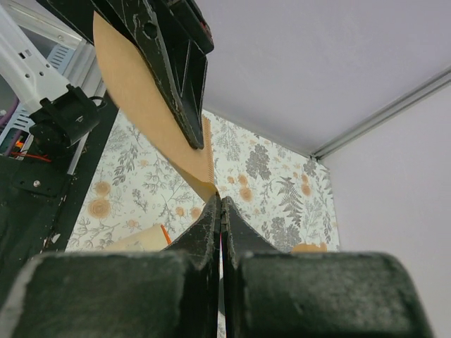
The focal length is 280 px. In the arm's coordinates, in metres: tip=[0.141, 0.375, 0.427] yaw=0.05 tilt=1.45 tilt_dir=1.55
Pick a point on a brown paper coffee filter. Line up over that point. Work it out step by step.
Brown paper coffee filter: pixel (134, 91)
Where the gripper would land: (88, 293)
Error right in the picture ≈ -0.055 m, after correcting for the viewing angle (in raw pixels, the point is right of the landing spot)
Error up in the picture ≈ 0.060 m
Picture right, in the arm's axes = (cos(yaw), sin(yaw)) = (cos(0.05), sin(0.05)) = (0.999, 0.050)
Picture up, in the arm's axes = (-sin(yaw), cos(yaw)) = (-0.050, 0.999)
Move = error right × picture right + error up × picture up = -0.055 × (0.999, 0.050) + 0.060 × (-0.050, 0.999) = (-0.058, 0.057) m
Target = tip + move = (0.141, 0.375) + (-0.058, 0.057) = (0.083, 0.432) m
Distance to move = √((-0.058)² + 0.057²) = 0.081 m
Lined up already (within 0.02 m)? 0.081 ≥ 0.02, so no
